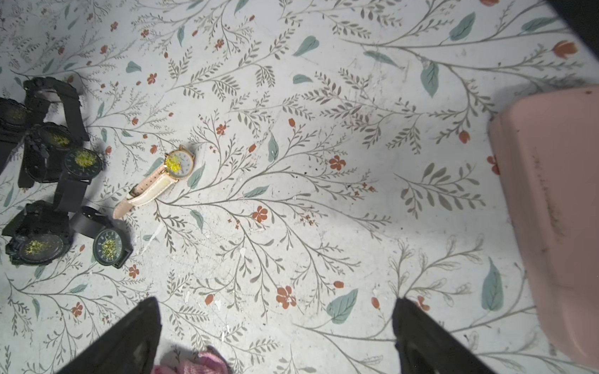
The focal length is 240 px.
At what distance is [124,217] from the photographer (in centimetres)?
27.9

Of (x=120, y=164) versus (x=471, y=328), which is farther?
(x=120, y=164)

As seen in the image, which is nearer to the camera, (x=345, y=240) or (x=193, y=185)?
(x=345, y=240)

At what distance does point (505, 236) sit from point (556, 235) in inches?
1.28

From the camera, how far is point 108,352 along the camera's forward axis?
0.214 feet

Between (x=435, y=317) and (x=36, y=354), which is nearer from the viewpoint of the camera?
(x=435, y=317)

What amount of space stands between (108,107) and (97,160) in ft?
0.27

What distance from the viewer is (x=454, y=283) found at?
20.0 centimetres

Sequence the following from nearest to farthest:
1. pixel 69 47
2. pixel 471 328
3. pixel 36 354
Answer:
1. pixel 471 328
2. pixel 36 354
3. pixel 69 47

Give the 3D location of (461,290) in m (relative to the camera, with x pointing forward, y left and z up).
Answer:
(0.198, -0.123, -0.074)

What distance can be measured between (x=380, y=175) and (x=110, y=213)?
321mm

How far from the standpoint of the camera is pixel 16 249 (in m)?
0.24

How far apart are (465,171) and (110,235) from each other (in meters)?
0.37

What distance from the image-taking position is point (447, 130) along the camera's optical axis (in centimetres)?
22.1

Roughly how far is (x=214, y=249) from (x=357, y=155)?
0.17 metres

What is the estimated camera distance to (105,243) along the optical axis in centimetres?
26.1

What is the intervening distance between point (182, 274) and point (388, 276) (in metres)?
0.20

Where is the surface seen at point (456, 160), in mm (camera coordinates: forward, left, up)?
(215, -133, 22)

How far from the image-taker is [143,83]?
1.028 ft

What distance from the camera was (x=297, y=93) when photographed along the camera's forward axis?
259 mm

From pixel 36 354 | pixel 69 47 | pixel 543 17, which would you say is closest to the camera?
pixel 543 17

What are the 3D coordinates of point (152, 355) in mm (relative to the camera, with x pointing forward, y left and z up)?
(88, 56, -59)

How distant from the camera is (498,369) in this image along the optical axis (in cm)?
18.6
